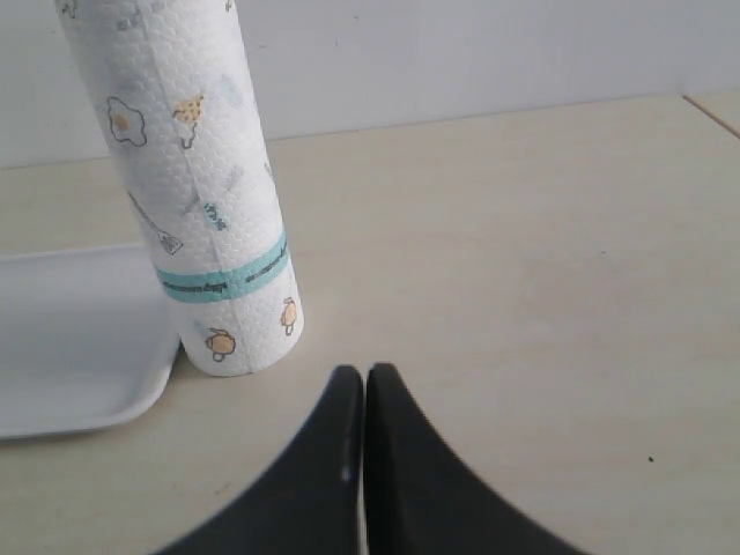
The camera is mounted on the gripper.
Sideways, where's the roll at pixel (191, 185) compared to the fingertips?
left by 8.9 centimetres
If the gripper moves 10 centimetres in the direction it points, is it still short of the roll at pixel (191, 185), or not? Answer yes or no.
yes
